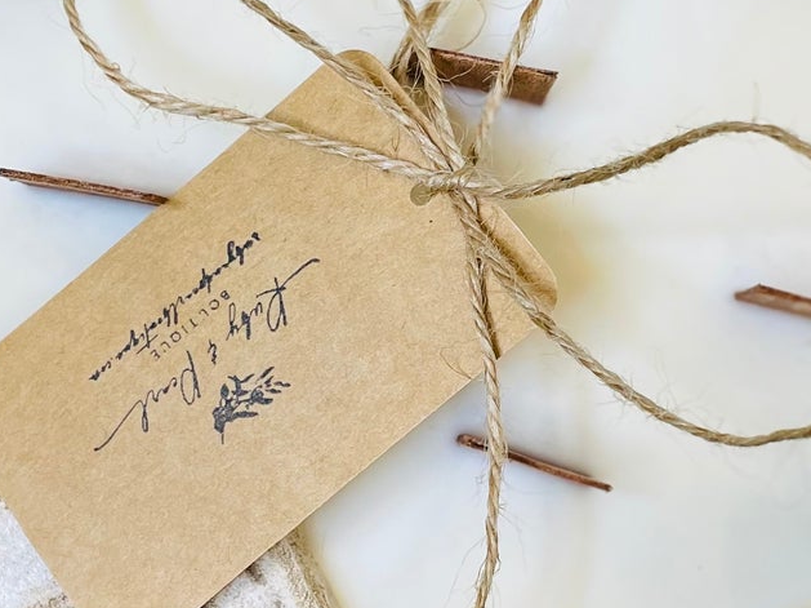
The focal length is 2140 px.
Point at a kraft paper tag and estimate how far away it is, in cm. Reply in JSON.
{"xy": [228, 367], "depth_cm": 31.3}
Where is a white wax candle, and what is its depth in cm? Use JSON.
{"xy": [620, 254], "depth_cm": 33.2}
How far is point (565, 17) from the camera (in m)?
0.336
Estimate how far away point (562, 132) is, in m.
0.333
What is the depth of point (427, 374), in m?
0.310
